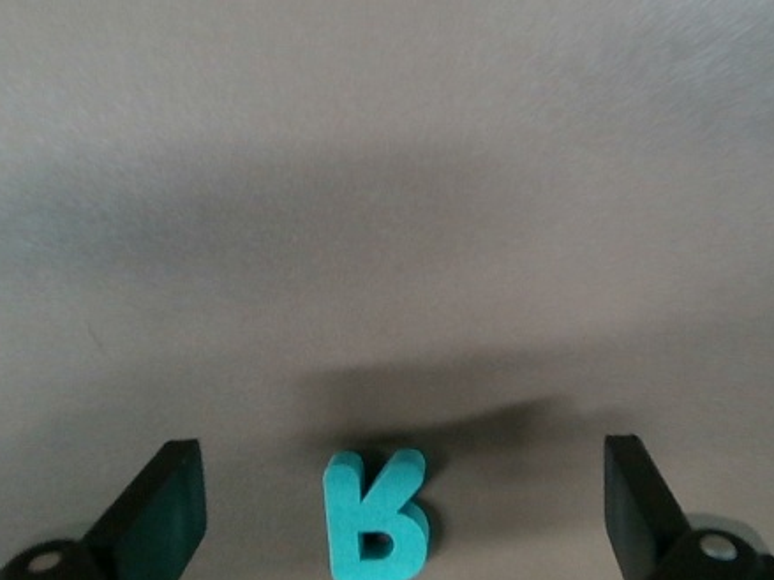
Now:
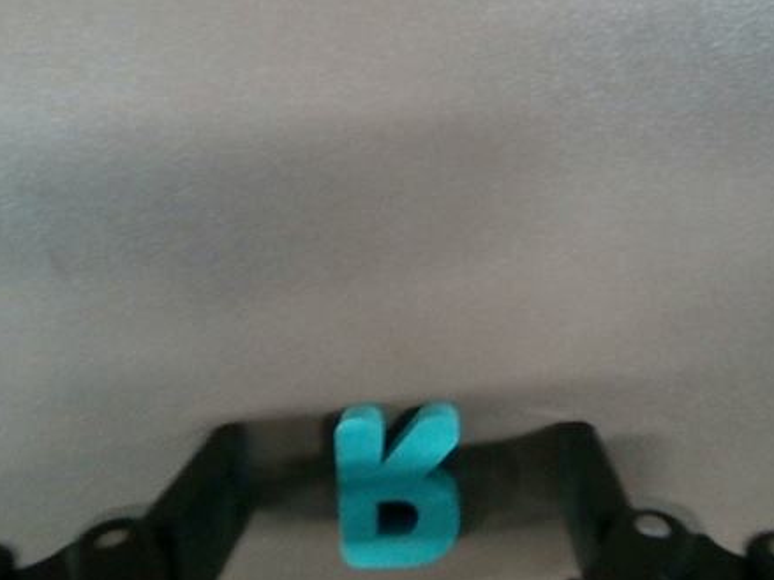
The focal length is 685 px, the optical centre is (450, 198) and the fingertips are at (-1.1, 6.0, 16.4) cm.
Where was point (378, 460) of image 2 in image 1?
[358, 498]
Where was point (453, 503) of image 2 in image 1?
[422, 530]
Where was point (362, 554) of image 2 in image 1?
[347, 574]
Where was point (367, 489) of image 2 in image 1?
[350, 521]
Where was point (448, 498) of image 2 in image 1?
[418, 526]
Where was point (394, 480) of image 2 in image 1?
[372, 514]
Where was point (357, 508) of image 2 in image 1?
[342, 537]
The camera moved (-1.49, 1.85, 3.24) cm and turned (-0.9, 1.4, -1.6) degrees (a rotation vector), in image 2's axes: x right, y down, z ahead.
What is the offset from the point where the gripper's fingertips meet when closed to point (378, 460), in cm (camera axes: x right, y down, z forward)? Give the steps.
In image 1: (358, 498)
Lens distortion: small
With the camera's turn undone = (358, 498) rotated by (0.9, -1.4, 1.6) degrees = (333, 483)
Disparity in x = 333 - 378 = -45 px
Pixels from centre = 333 - 450 = -117 px
Depth = (focal length * move right - pixels from centre * move ahead) / disparity = (685 * (-1.49) - (-117) * 3.24) / (-45) = (-1020.65 - (-379.08)) / (-45) = -641.57 / (-45) = 14.3 cm
Right of the camera = (x - centre x) * depth / focal length = (378 - 450) * 14.3 / 685 = -1.5 cm
Down from the camera = (y - centre y) * depth / focal length = (460 - 198) * 14.3 / 685 = 5.5 cm
Offset = (right, down, depth) - fingertips = (-1.5, 5.5, 14.3) - (-1.1, 6.0, 16.4) = (-0.4, -0.5, -2.1) cm
Would closing now pinch that exact spot? yes
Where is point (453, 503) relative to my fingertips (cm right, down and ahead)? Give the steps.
In image 1: (422, 530)
Lens distortion: small
With the camera's turn undone = (422, 530) rotated by (0.9, -1.4, 1.6) degrees = (396, 516)
Disparity in x = 396 - 453 = -57 px
Pixels from centre = 396 - 450 = -54 px
Depth = (focal length * move right - pixels from centre * move ahead) / disparity = (685 * (-1.49) - (-54) * 3.24) / (-57) = (-1020.65 - (-174.96)) / (-57) = -845.69 / (-57) = 14.8 cm
Right of the camera = (x - centre x) * depth / focal length = (453 - 450) * 14.8 / 685 = 0.1 cm
Down from the camera = (y - centre y) * depth / focal length = (503 - 198) * 14.8 / 685 = 6.6 cm
Offset = (right, down, depth) - fingertips = (0.1, 6.6, 14.8) - (-1.1, 6.0, 16.4) = (1.2, 0.6, -1.6) cm
Would closing now pinch that exact spot? yes
